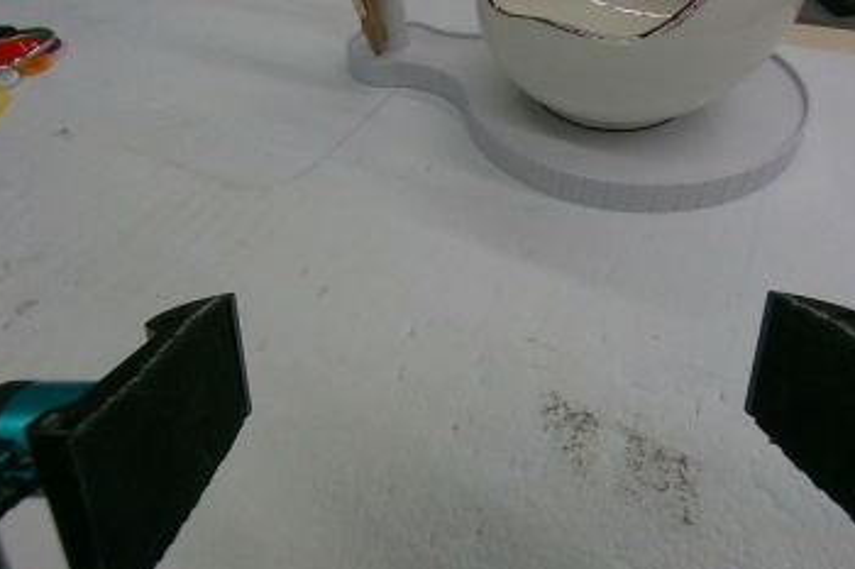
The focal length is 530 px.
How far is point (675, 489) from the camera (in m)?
0.15
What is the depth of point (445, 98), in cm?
30.3
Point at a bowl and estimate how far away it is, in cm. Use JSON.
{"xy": [624, 64], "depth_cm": 19.8}
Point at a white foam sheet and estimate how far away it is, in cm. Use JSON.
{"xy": [194, 169], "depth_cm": 27.8}
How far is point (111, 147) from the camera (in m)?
0.30
